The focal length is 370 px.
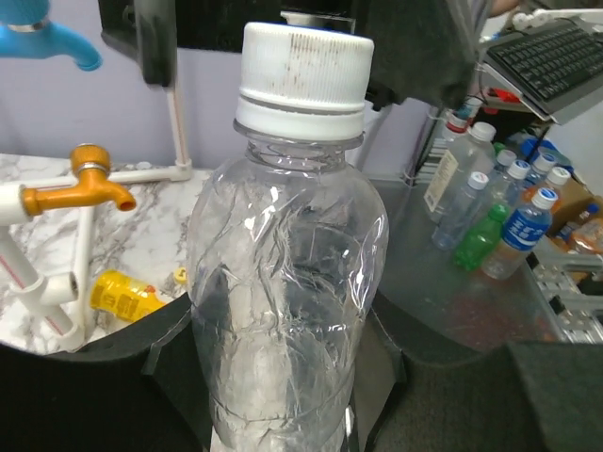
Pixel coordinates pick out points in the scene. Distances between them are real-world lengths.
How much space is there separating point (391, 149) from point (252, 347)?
867 mm

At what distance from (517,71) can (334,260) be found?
638 mm

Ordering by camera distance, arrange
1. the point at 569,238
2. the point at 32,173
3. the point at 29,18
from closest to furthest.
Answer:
the point at 29,18 → the point at 32,173 → the point at 569,238

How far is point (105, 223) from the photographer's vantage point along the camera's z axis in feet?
2.379

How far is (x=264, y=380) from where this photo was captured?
90 mm

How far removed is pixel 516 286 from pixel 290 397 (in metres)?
0.794

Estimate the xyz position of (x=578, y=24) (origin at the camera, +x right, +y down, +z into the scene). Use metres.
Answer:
(0.537, -0.404, 0.719)

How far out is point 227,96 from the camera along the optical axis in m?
0.792

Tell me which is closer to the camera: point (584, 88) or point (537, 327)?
point (584, 88)

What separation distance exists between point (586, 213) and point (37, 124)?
1651mm

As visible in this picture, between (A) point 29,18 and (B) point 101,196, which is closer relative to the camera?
(A) point 29,18

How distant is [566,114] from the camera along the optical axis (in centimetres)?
55.5

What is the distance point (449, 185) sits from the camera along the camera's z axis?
76.3 cm

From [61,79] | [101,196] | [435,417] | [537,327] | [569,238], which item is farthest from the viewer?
[569,238]

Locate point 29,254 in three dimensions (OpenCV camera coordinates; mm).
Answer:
(-493, 43, 654)

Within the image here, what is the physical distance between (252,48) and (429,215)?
0.834 metres

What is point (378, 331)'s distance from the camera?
84 millimetres

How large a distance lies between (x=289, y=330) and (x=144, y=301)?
526mm

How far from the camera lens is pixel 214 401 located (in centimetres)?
10.0

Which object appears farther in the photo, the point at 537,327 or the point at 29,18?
the point at 537,327

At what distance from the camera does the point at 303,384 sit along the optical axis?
0.093 meters

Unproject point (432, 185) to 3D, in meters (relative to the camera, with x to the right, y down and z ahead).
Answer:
(0.291, -0.101, 0.837)

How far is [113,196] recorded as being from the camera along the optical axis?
37.8 cm
